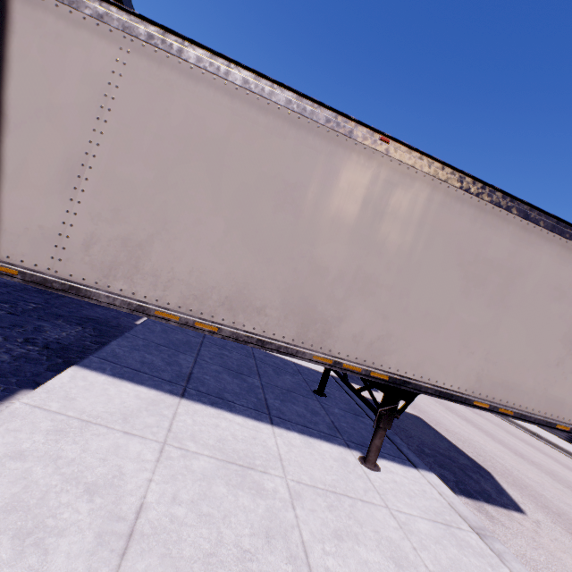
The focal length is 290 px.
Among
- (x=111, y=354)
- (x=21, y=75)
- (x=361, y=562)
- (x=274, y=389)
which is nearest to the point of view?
(x=361, y=562)

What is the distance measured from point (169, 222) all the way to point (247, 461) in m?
2.59

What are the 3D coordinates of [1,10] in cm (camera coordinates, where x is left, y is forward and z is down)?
(260, 261, -252)

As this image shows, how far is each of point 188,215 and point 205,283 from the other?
74 centimetres

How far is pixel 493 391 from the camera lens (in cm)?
396

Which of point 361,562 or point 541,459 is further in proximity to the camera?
point 541,459

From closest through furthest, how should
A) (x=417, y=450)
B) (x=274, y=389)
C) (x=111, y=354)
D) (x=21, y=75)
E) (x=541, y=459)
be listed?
(x=21, y=75) < (x=111, y=354) < (x=274, y=389) < (x=417, y=450) < (x=541, y=459)

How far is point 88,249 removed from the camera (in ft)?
9.45

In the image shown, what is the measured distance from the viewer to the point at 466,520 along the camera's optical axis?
3.55 metres

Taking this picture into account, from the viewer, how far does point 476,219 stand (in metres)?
3.72

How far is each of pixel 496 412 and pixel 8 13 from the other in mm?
7064

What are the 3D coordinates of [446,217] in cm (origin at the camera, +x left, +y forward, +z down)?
(-204, 363, -87)

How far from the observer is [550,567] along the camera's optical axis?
12.7ft

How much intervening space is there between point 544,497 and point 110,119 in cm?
1089

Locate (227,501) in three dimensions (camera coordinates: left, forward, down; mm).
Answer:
(469, 2293, 1730)

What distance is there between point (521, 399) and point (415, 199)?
3234 millimetres

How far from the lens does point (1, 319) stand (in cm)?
485

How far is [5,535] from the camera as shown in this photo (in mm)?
1478

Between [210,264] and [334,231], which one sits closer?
[210,264]

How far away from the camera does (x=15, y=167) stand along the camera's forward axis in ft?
8.89

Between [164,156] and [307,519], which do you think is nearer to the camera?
[307,519]

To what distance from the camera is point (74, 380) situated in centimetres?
298

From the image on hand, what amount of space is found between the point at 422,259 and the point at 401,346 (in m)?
1.13
